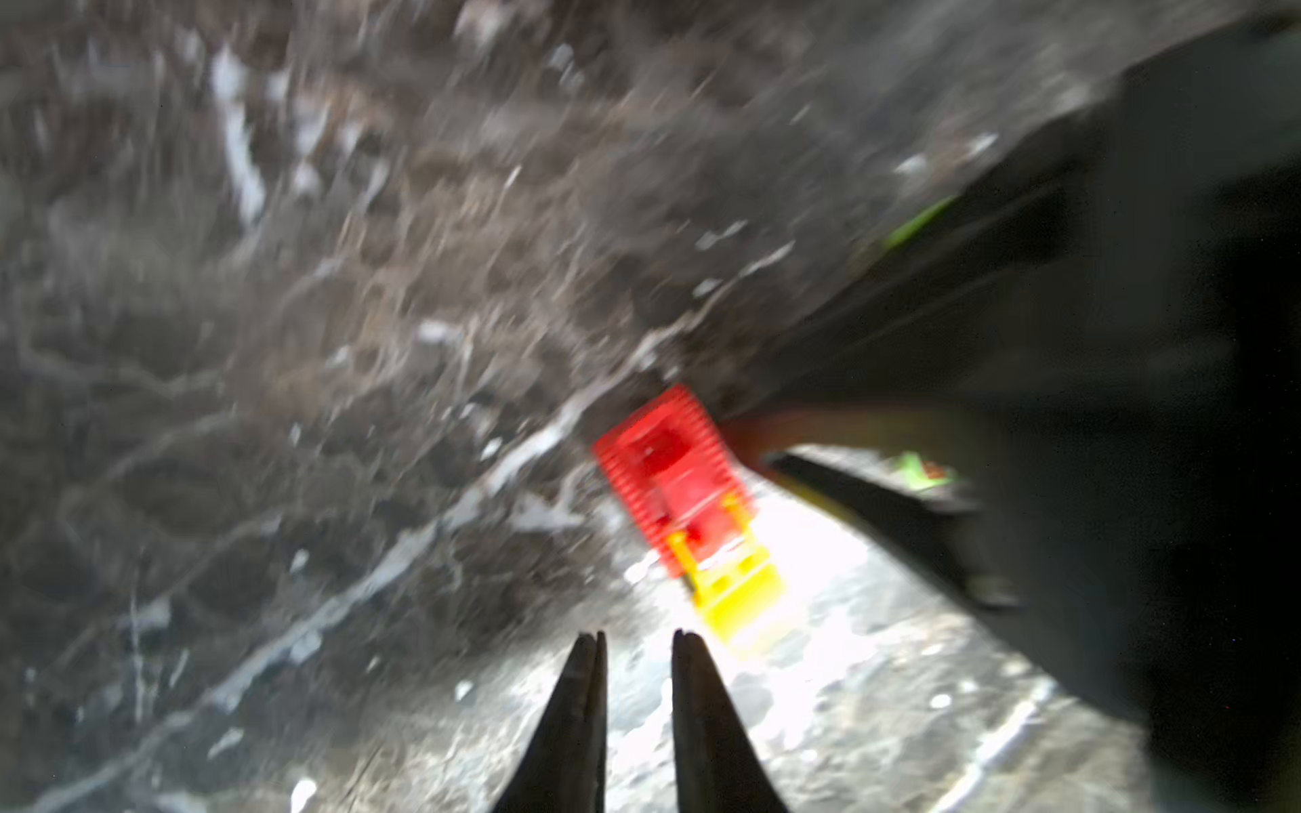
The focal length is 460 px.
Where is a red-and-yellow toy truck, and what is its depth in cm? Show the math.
Location: (687, 506)
Endpoints: (635, 412), (764, 613)
Size in pixels = sqrt((764 - 635)^2 + (613 - 412)^2) = 239 px
True size ≈ 6.7 cm
Depth = focal length * true size / size in pixels = 460 * 6.7 / 239 = 12.9 cm
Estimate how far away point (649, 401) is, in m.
0.135
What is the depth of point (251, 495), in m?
0.117
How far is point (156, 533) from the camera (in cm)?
11.4
